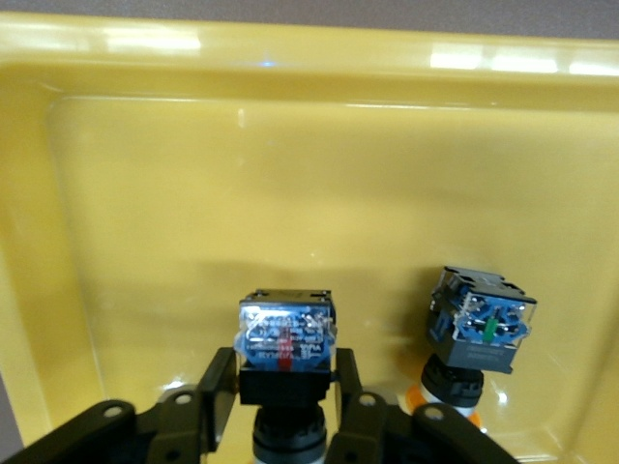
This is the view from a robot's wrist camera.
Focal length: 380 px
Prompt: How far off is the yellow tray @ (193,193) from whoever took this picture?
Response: 163 millimeters

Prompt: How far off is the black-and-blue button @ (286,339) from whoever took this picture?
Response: 138 millimeters

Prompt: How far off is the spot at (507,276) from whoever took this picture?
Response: 191 millimeters

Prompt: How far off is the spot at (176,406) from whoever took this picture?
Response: 113 millimeters

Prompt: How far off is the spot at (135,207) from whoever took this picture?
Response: 163 millimeters

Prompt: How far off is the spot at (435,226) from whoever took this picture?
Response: 178 millimeters

